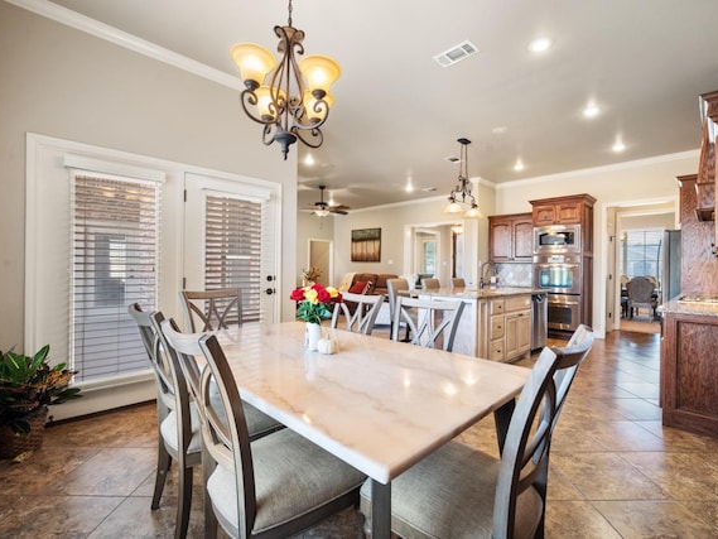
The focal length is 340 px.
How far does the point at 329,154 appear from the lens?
17.7 ft

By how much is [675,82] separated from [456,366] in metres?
3.68

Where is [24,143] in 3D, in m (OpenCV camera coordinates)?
(-2.22, -0.84, 2.35)

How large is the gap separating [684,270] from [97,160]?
583 cm

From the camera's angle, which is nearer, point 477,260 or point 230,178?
point 230,178

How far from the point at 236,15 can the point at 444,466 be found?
296 centimetres

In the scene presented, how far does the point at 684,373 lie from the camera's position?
7.97 feet

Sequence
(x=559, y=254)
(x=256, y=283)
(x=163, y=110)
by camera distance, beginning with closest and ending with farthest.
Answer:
(x=163, y=110) < (x=256, y=283) < (x=559, y=254)

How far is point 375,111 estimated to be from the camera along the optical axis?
12.6 feet

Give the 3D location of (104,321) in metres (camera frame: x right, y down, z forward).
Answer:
(-1.93, 0.39, 2.66)

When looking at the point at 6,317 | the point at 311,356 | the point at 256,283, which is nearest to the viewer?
the point at 311,356

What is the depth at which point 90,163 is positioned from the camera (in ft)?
8.40

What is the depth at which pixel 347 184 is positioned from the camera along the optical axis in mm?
7258

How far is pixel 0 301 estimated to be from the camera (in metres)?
2.30

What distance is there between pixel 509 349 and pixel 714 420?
1.88m

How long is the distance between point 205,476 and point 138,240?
2209 mm

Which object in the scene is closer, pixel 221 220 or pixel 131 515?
pixel 131 515

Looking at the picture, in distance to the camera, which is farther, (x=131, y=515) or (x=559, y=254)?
(x=559, y=254)

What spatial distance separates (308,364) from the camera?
1484mm

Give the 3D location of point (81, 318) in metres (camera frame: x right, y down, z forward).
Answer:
(-2.03, 0.36, 2.57)

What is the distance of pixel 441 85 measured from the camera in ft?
10.6

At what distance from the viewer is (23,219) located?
2352 mm

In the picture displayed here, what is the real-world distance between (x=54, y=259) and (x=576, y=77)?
4.46m
